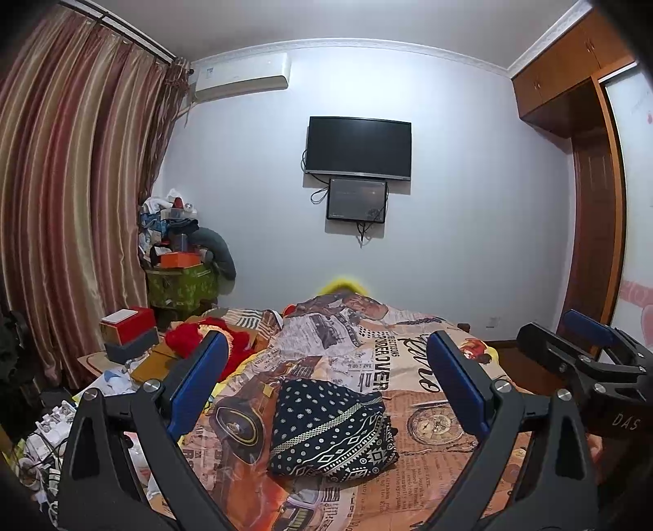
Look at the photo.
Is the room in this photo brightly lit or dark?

Fairly brightly lit

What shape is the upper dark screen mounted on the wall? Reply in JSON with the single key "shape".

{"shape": "rectangle"}

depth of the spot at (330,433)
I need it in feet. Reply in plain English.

Roughly 1.2 feet.

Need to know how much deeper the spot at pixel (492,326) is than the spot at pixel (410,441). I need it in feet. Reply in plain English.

Roughly 4.5 feet.

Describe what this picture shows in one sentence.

Black gripper jaws with blue pads reach toward a folded dark patterned cloth on a bed with a newspaper-print cover, in a bedroom with striped curtains and wall-mounted screens.

